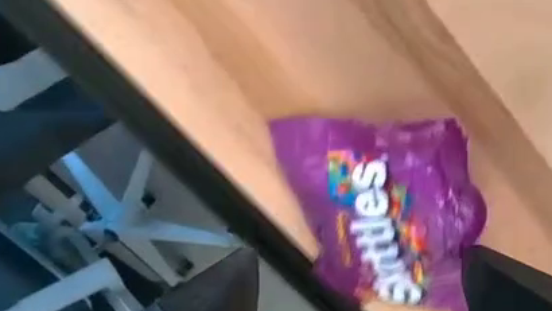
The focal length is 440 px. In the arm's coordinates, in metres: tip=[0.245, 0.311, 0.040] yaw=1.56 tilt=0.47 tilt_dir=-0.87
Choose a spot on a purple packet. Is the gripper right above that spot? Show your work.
Purple packet: pixel (393, 221)
Going straight down, the gripper lands at: (399, 193)
Offset right in the image ~ -0.001 m
Offset up in the image ~ -0.010 m
Image right, in the arm's axes = (cos(yaw), sin(yaw)) = (cos(1.56), sin(1.56)) = (0.011, 1.000)
Image up, in the arm's axes = (-sin(yaw), cos(yaw)) = (-1.000, 0.011)
Move = offset right * image right + offset up * image up = -0.001 * (0.011, 1.000) + (-0.010) * (-1.000, 0.011) = (0.010, -0.001) m
Goal = tip + move = (0.245, 0.311) + (0.010, -0.001) = (0.255, 0.310) m
Length of the move = sqrt(0.010**2 + (-0.001)**2) = 0.010 m
Lined up (within 0.02 m)? 0.010 < 0.02, so yes
